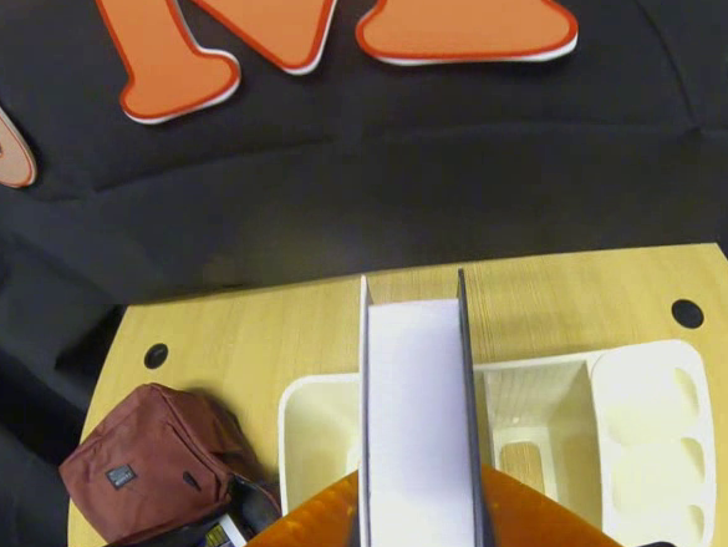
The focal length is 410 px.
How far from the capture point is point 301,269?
0.55 meters

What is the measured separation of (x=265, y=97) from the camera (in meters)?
0.28

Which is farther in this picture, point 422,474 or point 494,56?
point 494,56

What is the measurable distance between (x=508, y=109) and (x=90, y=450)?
632mm

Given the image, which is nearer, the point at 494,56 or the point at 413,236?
the point at 494,56

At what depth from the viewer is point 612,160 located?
32.5 centimetres

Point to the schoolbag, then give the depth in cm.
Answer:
(147, 474), 35.9 cm

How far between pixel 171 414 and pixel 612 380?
437 mm

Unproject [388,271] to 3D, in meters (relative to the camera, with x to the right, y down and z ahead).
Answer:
(0.037, -0.004, 0.600)

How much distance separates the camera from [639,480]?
21.4 cm

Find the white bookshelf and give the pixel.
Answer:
[651,430]

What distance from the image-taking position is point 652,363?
246mm

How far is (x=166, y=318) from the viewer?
0.65 meters

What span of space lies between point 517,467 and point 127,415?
46.5 centimetres

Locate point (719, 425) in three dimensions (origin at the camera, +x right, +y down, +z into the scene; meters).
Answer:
(0.430, 0.201, 0.307)

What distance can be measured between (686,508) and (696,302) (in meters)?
0.37

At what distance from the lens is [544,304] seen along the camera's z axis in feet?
1.63

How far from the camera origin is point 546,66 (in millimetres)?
242

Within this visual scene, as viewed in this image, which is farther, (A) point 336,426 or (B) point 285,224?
(B) point 285,224
